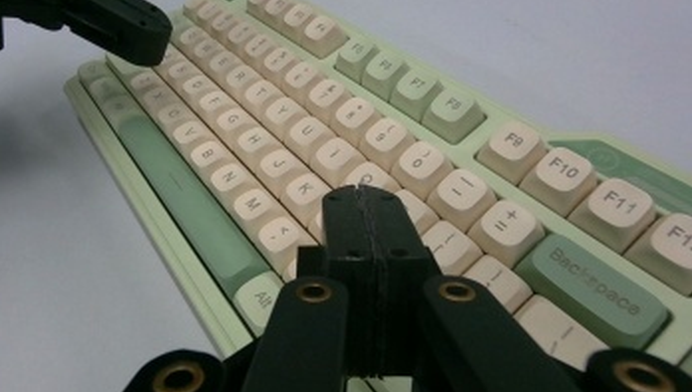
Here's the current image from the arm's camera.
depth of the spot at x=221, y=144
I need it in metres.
roughly 0.19 metres
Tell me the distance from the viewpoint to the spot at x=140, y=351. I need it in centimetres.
roughly 16 centimetres
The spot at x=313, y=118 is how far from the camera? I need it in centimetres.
roughly 19 centimetres
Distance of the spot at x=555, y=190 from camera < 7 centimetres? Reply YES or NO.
NO
